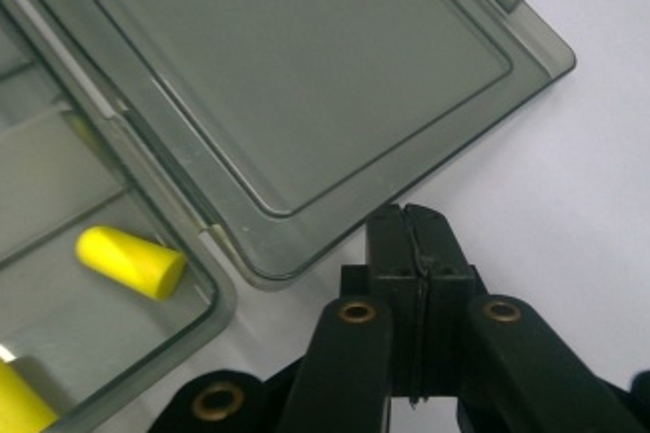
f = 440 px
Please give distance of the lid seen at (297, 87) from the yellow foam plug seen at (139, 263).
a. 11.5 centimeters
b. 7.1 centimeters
b
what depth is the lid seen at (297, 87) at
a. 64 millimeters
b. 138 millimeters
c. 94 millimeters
b
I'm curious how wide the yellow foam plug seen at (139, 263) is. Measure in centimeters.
1.1 centimeters.
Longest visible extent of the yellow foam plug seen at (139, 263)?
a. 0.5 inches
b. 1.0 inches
b
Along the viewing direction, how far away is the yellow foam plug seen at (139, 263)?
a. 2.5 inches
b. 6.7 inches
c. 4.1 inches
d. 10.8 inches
c
